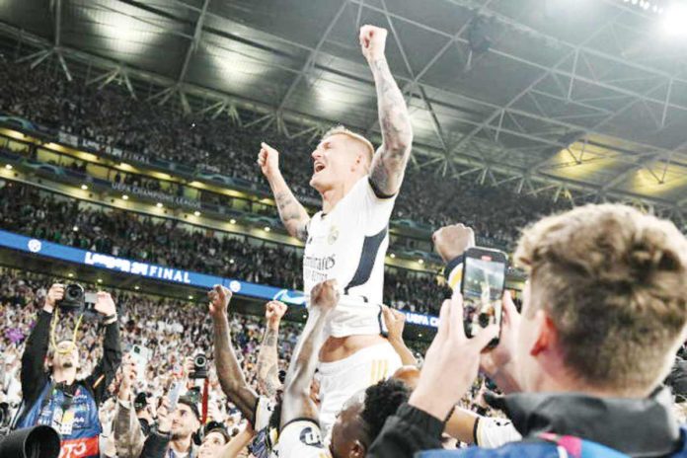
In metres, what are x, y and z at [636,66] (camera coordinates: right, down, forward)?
(10.01, -5.55, 21.19)

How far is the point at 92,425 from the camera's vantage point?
17.0 ft

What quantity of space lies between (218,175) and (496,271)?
95.8 feet

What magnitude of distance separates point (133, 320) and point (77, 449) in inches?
679

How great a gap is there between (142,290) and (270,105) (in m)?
10.4

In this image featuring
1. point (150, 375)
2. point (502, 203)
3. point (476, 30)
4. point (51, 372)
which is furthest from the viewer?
point (502, 203)

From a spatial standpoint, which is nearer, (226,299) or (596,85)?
(226,299)

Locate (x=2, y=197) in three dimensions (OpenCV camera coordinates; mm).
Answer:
(-13954, -1272, 25344)

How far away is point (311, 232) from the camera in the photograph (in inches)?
141

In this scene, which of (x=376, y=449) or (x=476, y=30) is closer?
(x=376, y=449)

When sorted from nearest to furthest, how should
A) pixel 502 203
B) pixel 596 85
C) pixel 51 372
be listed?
pixel 51 372 < pixel 596 85 < pixel 502 203

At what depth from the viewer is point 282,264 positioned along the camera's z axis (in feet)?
99.8

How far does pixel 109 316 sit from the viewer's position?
4.73 metres

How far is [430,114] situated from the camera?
26.6 meters

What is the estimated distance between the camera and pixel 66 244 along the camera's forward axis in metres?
23.8

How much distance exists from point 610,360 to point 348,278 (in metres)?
2.07

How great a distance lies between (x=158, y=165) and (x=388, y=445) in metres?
28.9

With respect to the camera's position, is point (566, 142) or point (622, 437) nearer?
point (622, 437)

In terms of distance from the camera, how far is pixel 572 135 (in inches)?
1079

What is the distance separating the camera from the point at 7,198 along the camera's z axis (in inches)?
985

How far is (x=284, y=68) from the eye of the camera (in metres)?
25.0

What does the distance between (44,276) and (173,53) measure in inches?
422

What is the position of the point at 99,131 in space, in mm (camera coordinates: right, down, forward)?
(-10933, -4351, 27719)
